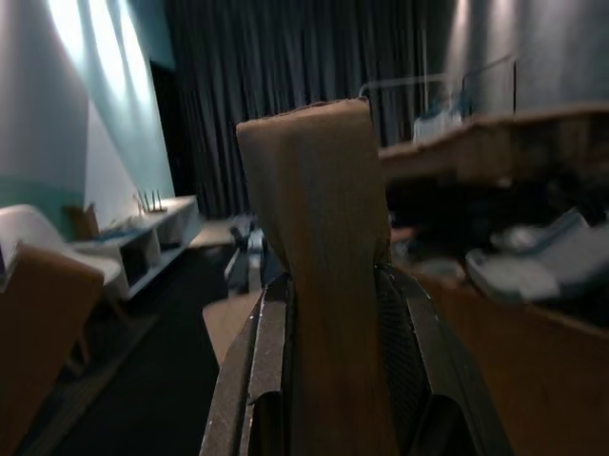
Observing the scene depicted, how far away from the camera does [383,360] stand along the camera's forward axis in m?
0.093

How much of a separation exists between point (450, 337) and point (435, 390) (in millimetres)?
13

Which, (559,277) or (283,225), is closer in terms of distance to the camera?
(283,225)

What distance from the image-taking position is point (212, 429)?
63mm

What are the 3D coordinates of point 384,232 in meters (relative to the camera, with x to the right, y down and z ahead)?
(0.020, 0.002, 0.097)

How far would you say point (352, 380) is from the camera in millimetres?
96

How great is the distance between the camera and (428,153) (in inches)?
16.13

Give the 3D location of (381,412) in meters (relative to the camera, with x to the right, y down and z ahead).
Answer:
(0.019, 0.048, 0.097)

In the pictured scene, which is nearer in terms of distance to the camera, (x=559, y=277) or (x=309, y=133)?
(x=309, y=133)

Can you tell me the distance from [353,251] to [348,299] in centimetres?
1.2

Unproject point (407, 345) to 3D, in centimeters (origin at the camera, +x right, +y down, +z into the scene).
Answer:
(2.0, 2.4, 7.6)

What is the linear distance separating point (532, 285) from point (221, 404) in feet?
0.675

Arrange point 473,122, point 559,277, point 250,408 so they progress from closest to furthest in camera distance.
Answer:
1. point 250,408
2. point 559,277
3. point 473,122

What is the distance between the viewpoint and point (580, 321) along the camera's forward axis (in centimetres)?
19.4

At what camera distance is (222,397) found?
65mm

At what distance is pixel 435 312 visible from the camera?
7.9 cm

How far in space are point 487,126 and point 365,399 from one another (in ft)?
1.029

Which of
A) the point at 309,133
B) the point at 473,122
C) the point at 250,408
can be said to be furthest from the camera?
the point at 473,122

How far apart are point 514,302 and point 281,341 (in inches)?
7.45

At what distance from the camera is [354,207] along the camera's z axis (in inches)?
3.71

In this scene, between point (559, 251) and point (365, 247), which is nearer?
point (365, 247)

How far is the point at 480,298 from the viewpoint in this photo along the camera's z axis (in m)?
0.239

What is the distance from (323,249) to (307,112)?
1.34 inches
